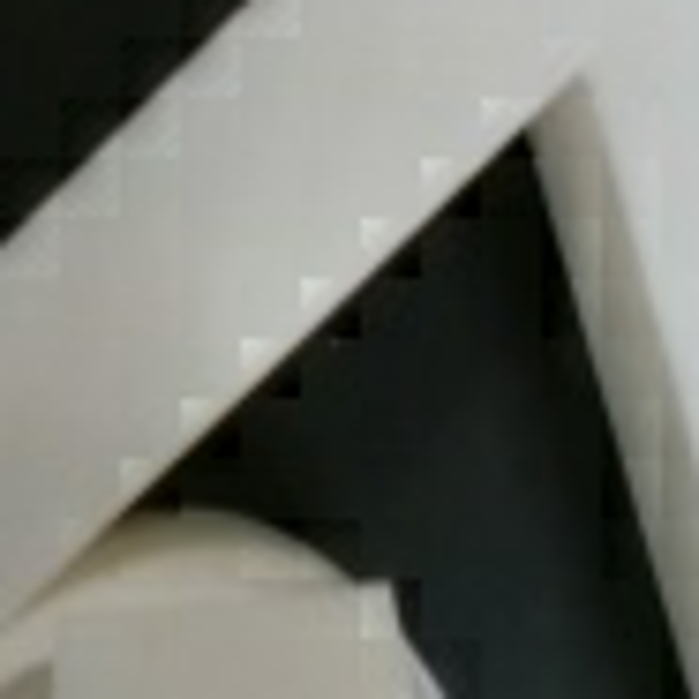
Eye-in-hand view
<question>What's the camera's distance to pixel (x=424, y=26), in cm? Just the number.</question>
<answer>12.7</answer>
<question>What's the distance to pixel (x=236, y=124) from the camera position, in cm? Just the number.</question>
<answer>12.4</answer>
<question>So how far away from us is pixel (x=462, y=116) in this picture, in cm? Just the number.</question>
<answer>12.8</answer>
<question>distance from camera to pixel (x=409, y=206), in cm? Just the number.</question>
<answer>12.8</answer>
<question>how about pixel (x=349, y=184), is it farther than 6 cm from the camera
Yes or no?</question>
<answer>yes</answer>
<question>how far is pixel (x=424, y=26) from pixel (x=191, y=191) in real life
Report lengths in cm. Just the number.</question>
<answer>2.6</answer>
